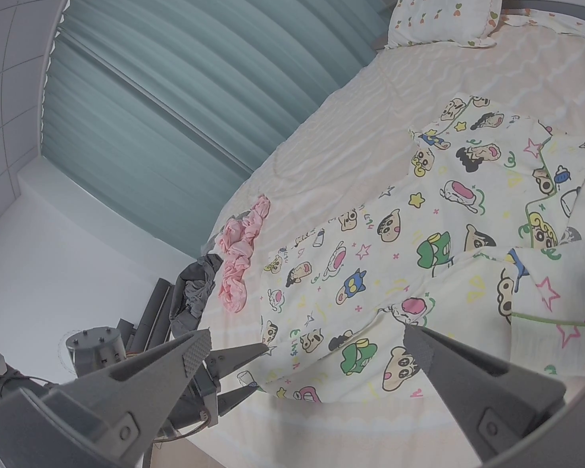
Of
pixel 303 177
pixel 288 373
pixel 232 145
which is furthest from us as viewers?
pixel 232 145

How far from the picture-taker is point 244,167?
1673 millimetres

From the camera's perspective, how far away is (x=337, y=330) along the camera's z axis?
24.4cm

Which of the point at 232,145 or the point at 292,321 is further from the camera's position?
the point at 232,145

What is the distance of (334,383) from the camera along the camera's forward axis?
20.4 centimetres

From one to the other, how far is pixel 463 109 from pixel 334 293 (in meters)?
0.372

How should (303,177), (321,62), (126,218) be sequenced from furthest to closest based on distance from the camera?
(126,218)
(321,62)
(303,177)

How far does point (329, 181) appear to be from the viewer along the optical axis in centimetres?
47.9

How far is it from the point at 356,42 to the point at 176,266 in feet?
9.687

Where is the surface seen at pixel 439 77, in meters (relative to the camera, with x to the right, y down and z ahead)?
(0.344, -0.369, 0.337)

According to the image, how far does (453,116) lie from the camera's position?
0.845ft

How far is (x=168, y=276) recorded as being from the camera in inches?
92.51

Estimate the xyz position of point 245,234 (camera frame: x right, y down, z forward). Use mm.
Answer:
(-162, 2, 700)

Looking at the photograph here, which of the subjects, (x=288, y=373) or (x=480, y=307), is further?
(x=288, y=373)

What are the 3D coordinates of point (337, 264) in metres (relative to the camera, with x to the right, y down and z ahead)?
(0.072, 0.049, 0.320)

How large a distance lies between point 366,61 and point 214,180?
155.5cm

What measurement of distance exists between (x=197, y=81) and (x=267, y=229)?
4.426ft

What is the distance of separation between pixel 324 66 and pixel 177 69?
1.049 metres

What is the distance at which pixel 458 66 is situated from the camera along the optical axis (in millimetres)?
297

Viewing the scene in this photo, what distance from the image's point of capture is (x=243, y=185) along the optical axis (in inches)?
57.47

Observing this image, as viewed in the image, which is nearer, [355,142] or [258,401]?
[258,401]

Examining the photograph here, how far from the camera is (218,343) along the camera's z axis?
0.495 meters

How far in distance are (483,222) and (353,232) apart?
19.4cm
